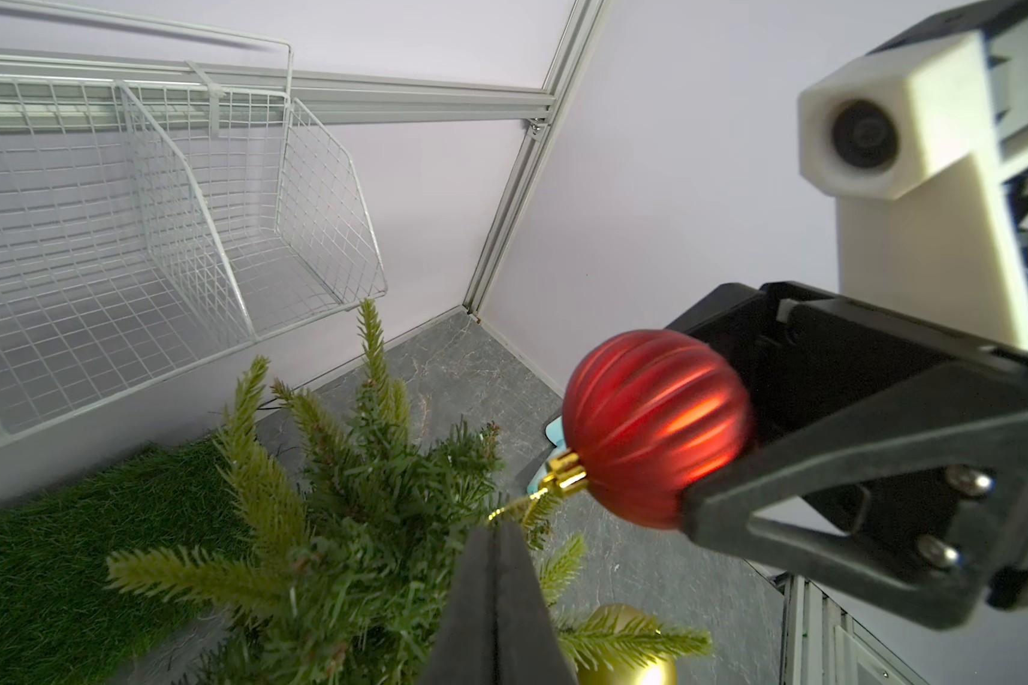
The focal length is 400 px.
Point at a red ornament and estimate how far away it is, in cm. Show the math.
Position in the image: (657, 404)
Edges: (589, 490), (710, 348)
Size in pixels = √((710 − 589)² + (490 − 348)²) = 187 px
Actual size ≈ 5.1 cm
Distance from the camera = focal length × actual size / size in pixels = 400 × 5.1 / 187 = 10.9 cm
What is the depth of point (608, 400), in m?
0.112
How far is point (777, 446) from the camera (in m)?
0.099
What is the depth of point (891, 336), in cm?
11.7
